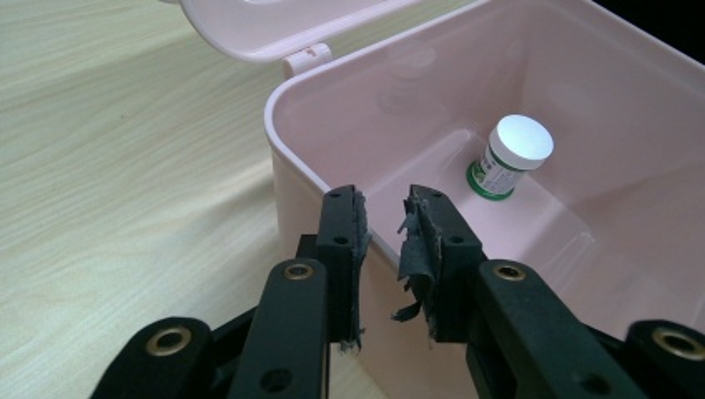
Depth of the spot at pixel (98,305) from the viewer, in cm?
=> ~20 cm.
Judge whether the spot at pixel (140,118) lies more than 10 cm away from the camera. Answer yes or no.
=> Yes.
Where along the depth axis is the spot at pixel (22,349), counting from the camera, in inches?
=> ~7 in.
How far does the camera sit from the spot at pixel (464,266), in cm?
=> ~8 cm.
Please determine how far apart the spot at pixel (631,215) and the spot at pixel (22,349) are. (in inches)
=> ~15 in.
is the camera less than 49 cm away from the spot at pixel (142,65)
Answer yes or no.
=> Yes.
